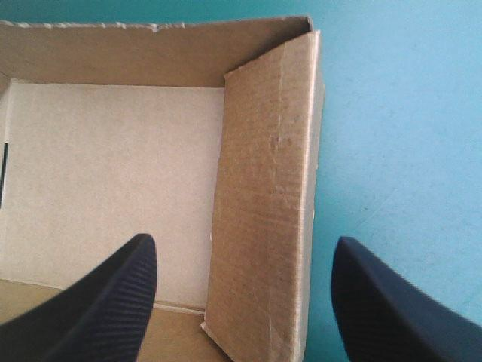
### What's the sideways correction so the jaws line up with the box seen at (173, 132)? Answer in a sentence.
The left/right displacement of the box relative to the tool tip is 5.5 centimetres left.

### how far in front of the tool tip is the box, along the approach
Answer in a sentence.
Counting only the direction the gripper points, the box is ahead of the jaw tips by 18.5 centimetres.

